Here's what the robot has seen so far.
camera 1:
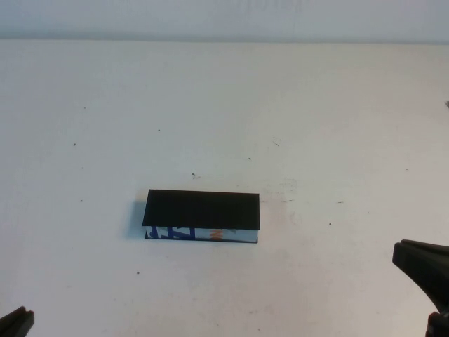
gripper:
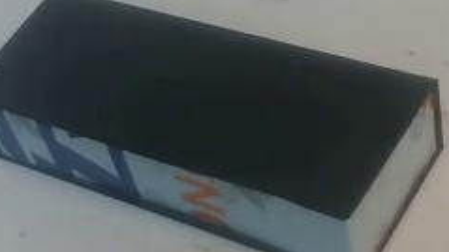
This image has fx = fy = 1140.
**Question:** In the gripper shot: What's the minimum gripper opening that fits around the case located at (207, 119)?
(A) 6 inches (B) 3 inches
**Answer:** B

